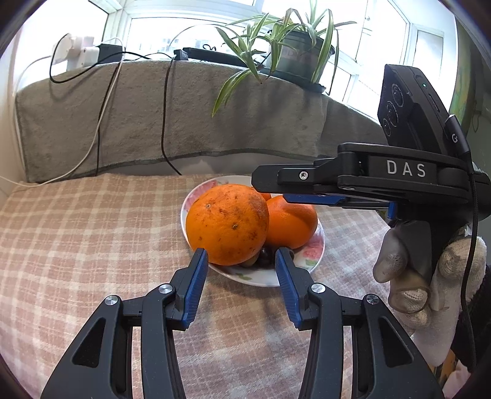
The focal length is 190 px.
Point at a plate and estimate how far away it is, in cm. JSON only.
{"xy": [307, 255], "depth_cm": 20.3}
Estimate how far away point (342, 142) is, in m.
0.41
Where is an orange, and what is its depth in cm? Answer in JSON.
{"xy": [227, 222], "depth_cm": 13.5}
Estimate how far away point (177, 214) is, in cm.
24.4
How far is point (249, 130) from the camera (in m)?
0.34
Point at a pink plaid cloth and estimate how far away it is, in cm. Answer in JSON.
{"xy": [84, 245], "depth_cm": 16.4}
